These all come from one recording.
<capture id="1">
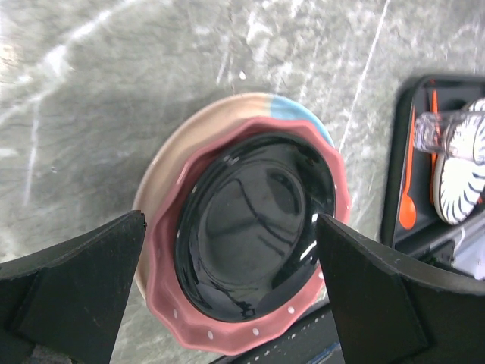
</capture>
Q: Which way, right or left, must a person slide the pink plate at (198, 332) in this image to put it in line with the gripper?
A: Right.
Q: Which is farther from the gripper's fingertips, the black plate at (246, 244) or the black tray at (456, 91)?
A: The black tray.
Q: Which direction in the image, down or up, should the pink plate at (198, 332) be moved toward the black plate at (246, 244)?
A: Up.
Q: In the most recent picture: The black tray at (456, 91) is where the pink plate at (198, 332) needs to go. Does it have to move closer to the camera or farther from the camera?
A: Farther.
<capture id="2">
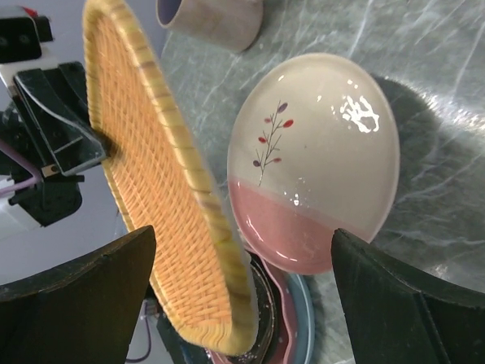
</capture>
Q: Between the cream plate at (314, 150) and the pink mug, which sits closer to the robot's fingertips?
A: The cream plate.
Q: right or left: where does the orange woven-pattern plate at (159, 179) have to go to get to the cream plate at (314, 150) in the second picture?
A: Right.
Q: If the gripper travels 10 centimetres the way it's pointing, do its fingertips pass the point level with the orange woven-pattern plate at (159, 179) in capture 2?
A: Yes.
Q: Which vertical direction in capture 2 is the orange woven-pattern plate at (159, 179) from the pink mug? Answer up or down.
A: Down.
